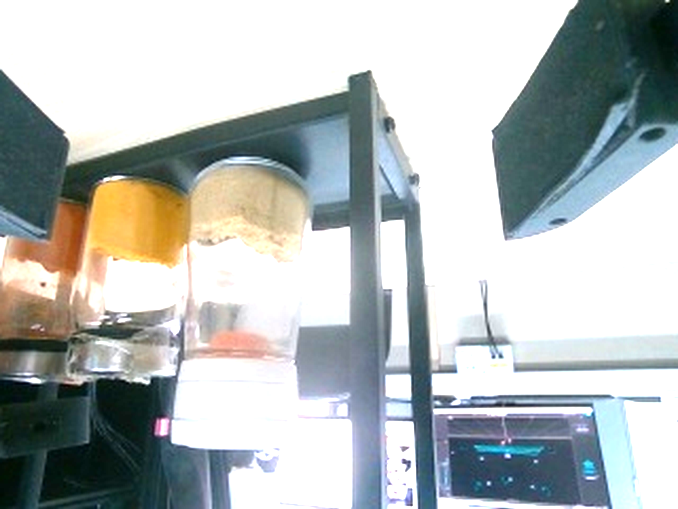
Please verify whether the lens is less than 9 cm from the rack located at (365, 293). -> no
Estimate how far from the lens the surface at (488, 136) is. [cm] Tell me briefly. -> About 28.5 cm from the camera.
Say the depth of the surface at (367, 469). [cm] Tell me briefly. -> Depth: 18.0 cm.
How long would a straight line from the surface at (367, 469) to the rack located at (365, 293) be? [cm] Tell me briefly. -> 7.0 cm or so.
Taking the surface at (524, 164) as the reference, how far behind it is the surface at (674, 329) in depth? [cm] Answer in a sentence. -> I'd say 130.6 cm.
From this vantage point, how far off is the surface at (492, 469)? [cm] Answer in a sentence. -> The camera is 176.9 cm from the surface at (492, 469).
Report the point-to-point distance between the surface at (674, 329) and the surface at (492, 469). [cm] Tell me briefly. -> Estimated: 81.9 cm.
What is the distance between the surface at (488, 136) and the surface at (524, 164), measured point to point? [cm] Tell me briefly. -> approx 21.6 cm
